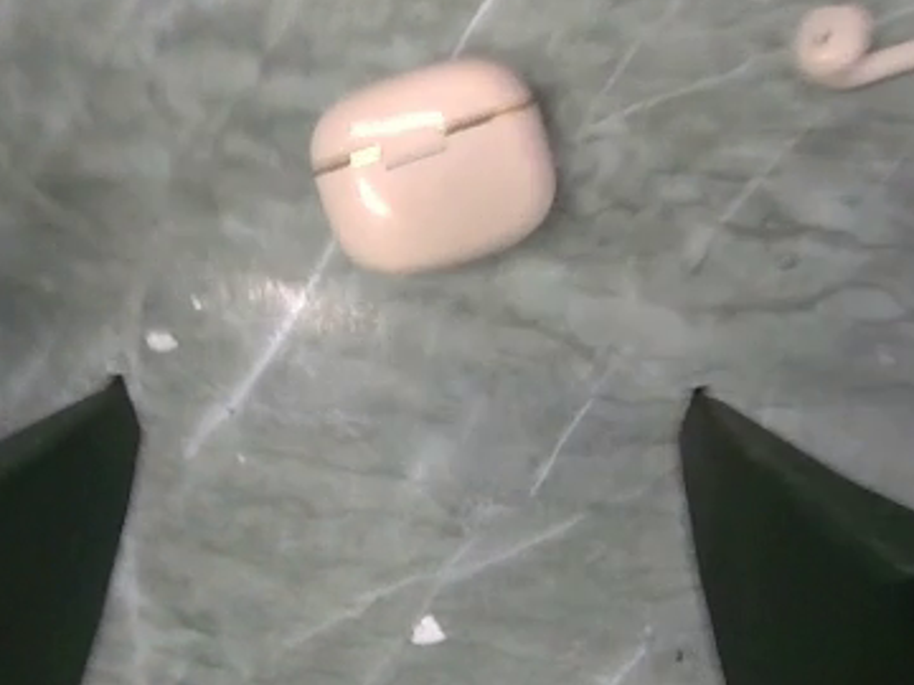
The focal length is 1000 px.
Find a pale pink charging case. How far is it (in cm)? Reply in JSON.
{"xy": [435, 173], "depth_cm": 22.0}
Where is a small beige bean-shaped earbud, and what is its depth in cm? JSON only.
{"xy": [836, 57], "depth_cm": 21.2}
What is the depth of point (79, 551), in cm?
12.6
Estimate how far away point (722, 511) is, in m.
0.127
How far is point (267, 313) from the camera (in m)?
0.260
